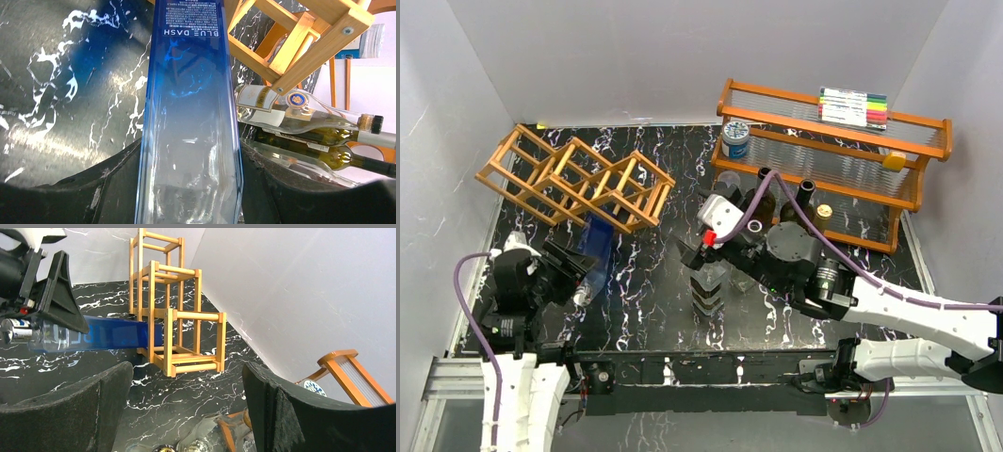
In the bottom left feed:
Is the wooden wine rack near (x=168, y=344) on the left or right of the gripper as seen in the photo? left
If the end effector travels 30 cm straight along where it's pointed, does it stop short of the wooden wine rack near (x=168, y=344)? No.
